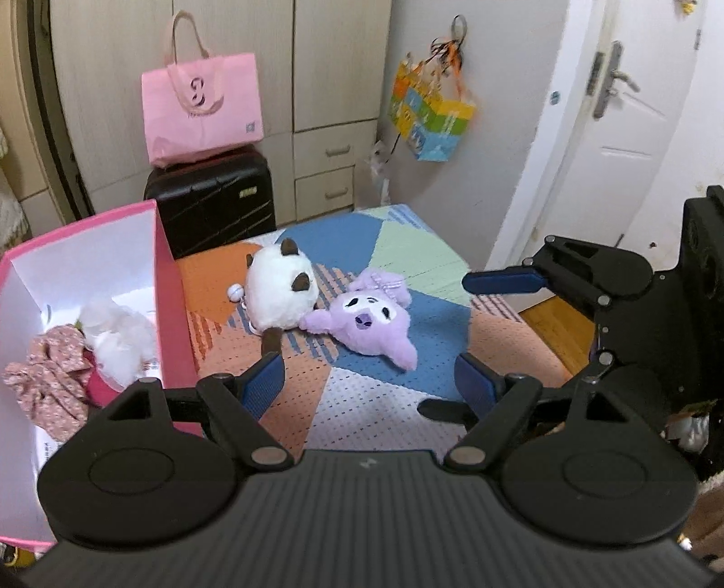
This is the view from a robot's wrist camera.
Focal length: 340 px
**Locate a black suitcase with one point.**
[213, 204]

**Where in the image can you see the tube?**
not in the image

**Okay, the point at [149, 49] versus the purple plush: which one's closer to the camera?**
the purple plush

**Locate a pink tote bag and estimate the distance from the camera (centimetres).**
[202, 106], 71.1 centimetres

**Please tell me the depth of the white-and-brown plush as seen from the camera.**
28.8 centimetres

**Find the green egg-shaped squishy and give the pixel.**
not in frame

